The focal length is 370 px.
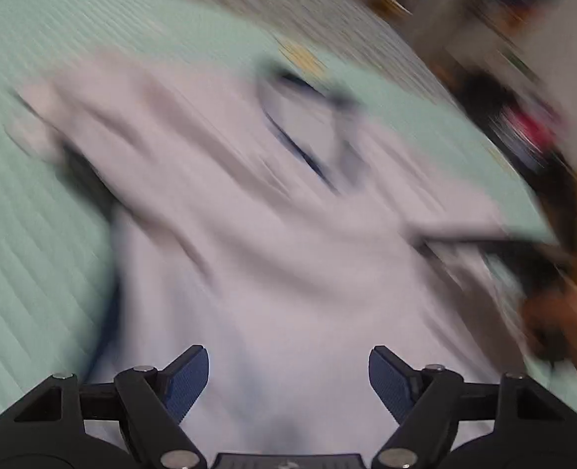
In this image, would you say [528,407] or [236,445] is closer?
[528,407]

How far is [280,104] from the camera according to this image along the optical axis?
429 mm

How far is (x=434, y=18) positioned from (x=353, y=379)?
2.832 meters

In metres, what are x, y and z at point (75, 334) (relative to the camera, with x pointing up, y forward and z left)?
(-0.055, 0.182, 0.121)

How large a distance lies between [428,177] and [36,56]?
0.514m

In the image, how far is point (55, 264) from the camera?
0.199 m

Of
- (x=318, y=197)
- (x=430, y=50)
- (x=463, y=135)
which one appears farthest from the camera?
(x=430, y=50)

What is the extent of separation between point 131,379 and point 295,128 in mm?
360

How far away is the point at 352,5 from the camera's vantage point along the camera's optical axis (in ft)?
3.770

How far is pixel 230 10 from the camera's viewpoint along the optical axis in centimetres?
59.2

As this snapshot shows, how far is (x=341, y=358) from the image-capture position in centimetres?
23.9

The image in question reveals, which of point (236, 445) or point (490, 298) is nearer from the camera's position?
point (236, 445)

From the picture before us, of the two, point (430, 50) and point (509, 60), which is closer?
point (509, 60)

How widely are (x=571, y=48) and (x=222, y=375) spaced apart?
8.560ft

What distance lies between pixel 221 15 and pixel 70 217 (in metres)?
0.502

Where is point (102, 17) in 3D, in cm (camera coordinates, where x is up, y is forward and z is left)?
(30.5, 40.1, 25.2)

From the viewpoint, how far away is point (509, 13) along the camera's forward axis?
6.651 feet

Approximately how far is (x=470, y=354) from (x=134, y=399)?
1.072 ft

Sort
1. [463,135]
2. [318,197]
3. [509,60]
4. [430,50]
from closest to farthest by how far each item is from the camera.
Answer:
[318,197] < [463,135] < [509,60] < [430,50]

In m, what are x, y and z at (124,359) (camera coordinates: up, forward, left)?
(-0.068, 0.185, 0.092)

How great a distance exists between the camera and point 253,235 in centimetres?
26.8

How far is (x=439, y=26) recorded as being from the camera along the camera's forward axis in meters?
2.184

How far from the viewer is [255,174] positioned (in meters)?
0.313
